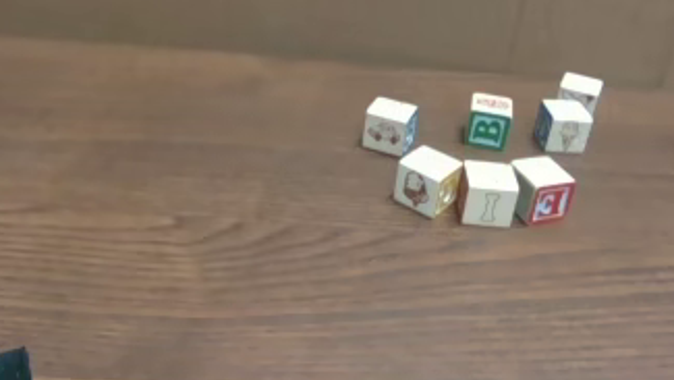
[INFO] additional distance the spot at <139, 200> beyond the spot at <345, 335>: 78 millimetres
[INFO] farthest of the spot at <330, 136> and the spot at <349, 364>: the spot at <330, 136>
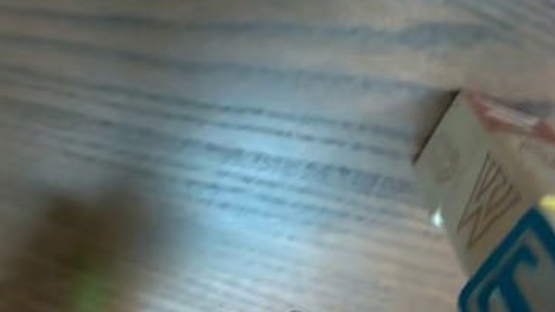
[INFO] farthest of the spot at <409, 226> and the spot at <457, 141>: the spot at <409, 226>
